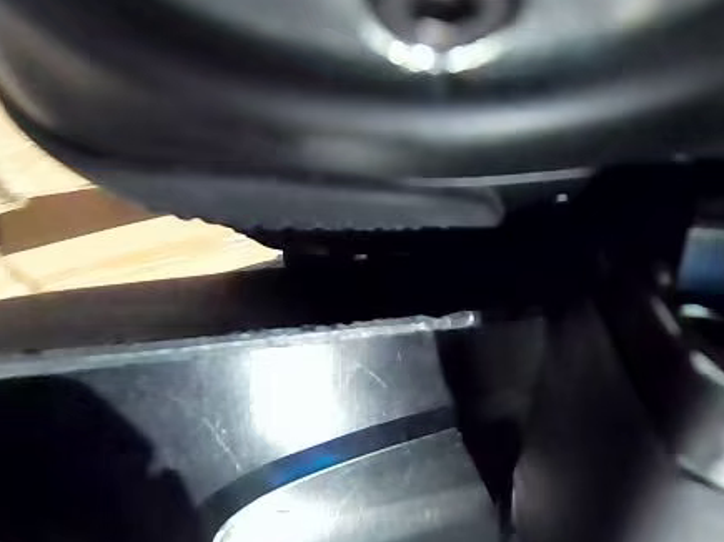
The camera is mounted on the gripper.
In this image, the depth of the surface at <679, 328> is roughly 0.044 m.
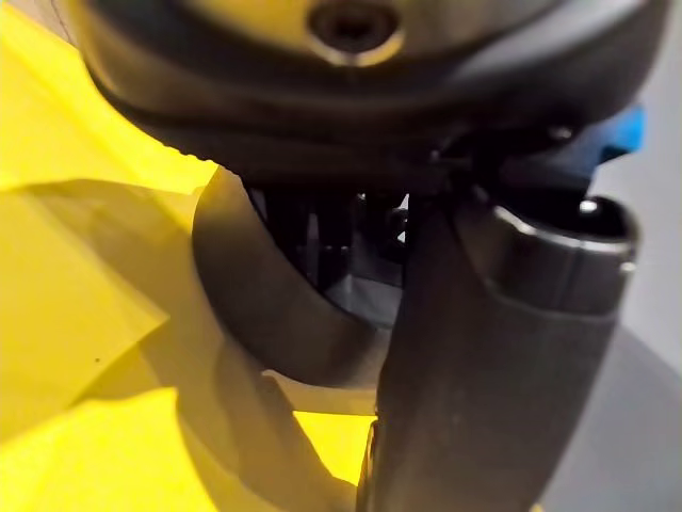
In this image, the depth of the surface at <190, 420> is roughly 0.085 m.
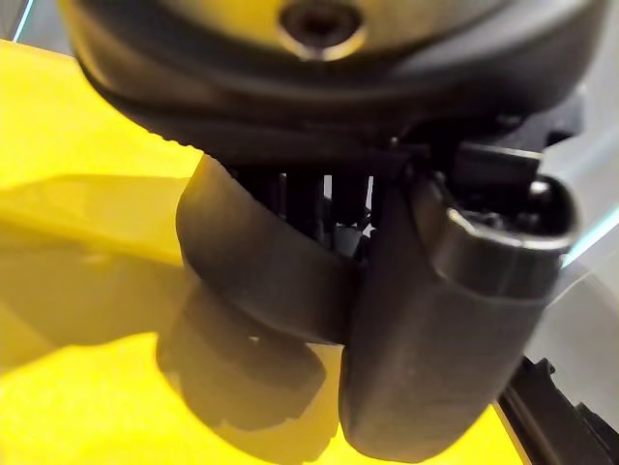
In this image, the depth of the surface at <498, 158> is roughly 0.046 m.
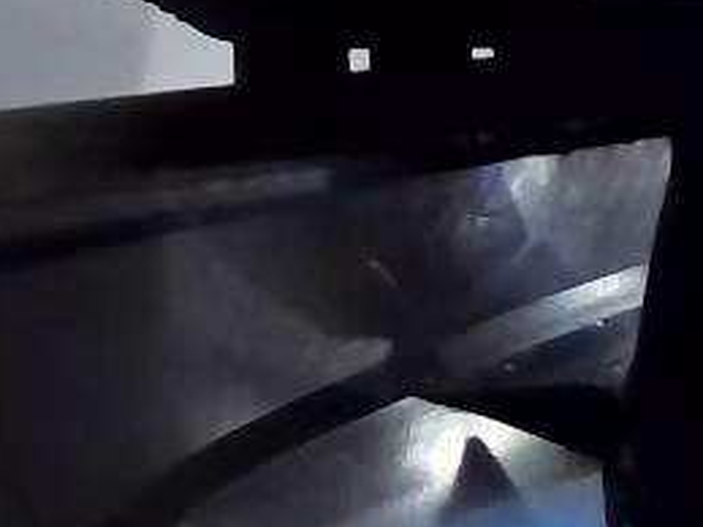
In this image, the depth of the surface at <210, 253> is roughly 0.099 m.
